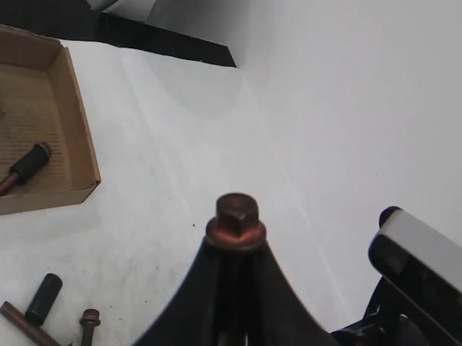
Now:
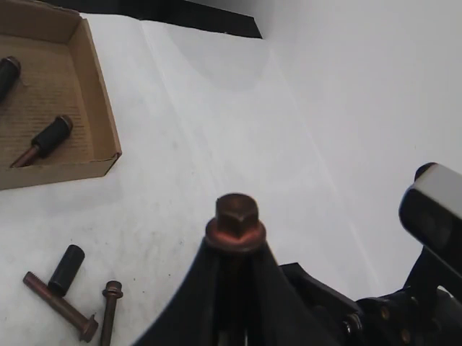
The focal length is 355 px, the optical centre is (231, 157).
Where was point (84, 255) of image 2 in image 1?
[62, 283]
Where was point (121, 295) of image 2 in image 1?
[99, 323]
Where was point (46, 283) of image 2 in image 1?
[23, 313]
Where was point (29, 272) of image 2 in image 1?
[6, 302]
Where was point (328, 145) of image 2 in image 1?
[298, 169]
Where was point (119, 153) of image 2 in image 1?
[98, 181]
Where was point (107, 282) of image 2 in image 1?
[85, 311]
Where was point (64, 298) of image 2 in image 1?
[41, 327]
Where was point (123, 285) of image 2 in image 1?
[101, 312]
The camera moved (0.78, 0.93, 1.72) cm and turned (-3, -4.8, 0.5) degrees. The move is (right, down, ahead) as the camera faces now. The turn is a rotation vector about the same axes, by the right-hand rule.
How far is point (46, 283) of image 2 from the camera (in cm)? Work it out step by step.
In image 1: (23, 313)
Lens distortion: small
Corrected for the turn = (23, 313) rotated by (3, 4.8, -0.5) degrees = (66, 287)
Disparity in x = 66 − 46 = 20 px
Pixels from centre = 66 − 231 = -165 px
Depth = (focal length × move right − pixels from centre × move ahead) ÷ disparity = (355 × 0.78 − (-165) × 1.72) ÷ 20 = (276.9 − (-283.8)) ÷ 20 = 560.7 ÷ 20 = 28.0 cm
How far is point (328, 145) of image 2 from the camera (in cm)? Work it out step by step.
In image 1: (298, 169)
Lens distortion: small
Corrected for the turn = (298, 169) rotated by (3, 4.8, -0.5) degrees = (329, 150)
Disparity in y = 150 − 145 = 5 px, too small to triangulate
Depth ≈ 61.8 cm
